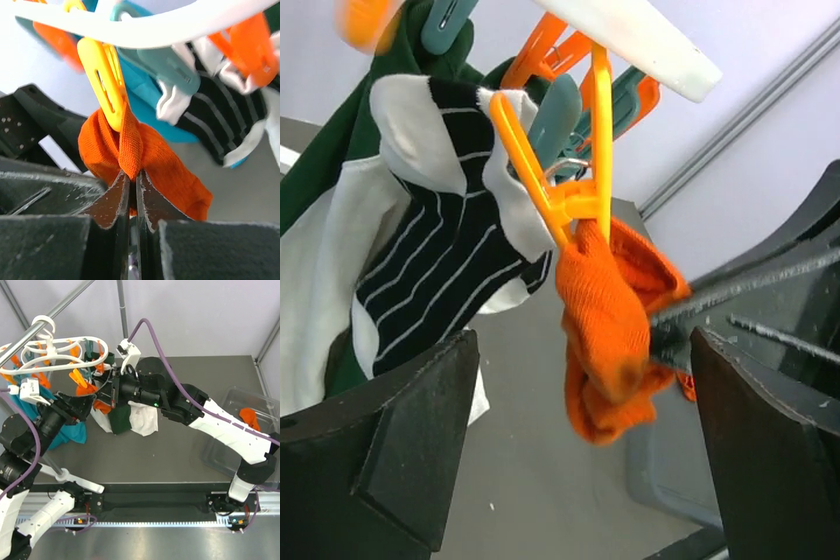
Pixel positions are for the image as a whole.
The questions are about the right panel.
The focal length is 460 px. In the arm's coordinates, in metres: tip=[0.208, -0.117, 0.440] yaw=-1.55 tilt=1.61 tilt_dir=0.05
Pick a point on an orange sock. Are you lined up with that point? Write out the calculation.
Orange sock: pixel (604, 315)
Where the gripper would land, going straight down: (582, 339)
Gap right in the picture ≈ 0.001 m
Gap up in the picture ≈ 0.004 m
Picture right, in the arm's axes = (cos(yaw), sin(yaw)) = (cos(-1.55), sin(-1.55)) = (0.021, -1.000)
Picture up, in the arm's axes = (-sin(yaw), cos(yaw)) = (1.000, 0.021)
Move = gap right × picture right + gap up × picture up = 0.001 × (0.021, -1.000) + 0.004 × (1.000, 0.021) = (0.004, -0.001) m
New position = tip + move = (0.208, -0.117) + (0.004, -0.001) = (0.212, -0.118) m
Length of the move = √(0.004² + (-0.001)²) = 0.004 m
Lined up (within 0.02 m)? 0.004 < 0.02, so yes
